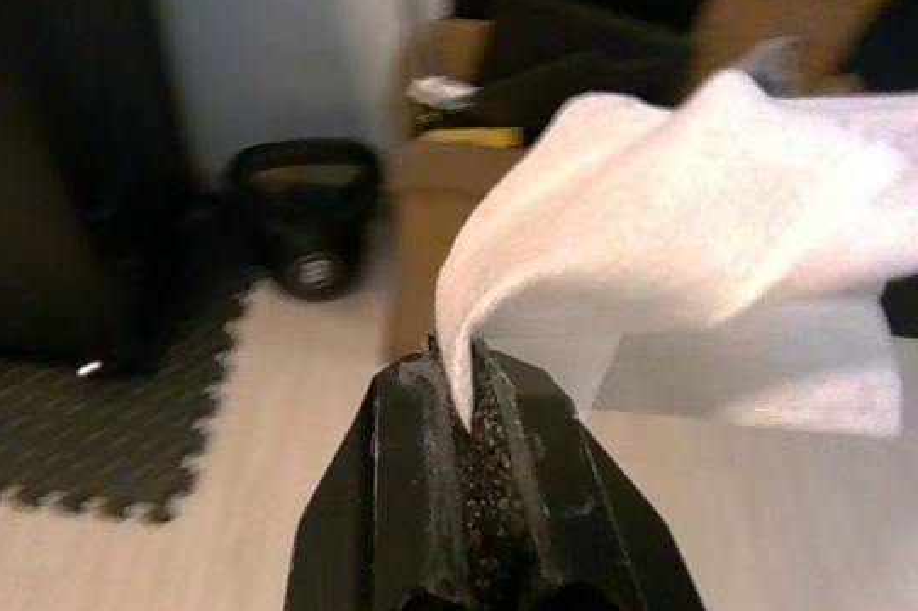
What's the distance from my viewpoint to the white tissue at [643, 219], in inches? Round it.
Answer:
Roughly 3 in.
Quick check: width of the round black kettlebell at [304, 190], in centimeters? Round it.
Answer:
Close to 16 cm.
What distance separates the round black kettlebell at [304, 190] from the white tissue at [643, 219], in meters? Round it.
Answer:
Roughly 0.84 m.
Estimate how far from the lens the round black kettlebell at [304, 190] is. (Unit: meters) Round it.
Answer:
It's 0.91 m away.
